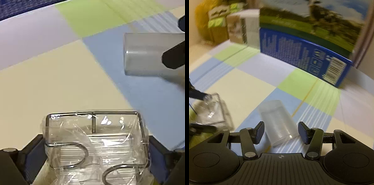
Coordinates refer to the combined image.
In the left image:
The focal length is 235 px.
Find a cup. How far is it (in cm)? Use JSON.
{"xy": [143, 54], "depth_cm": 21.7}
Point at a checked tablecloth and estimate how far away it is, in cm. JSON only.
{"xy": [8, 72], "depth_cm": 23.9}
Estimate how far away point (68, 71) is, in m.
0.240
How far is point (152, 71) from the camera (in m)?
0.229
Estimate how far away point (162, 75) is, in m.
0.235
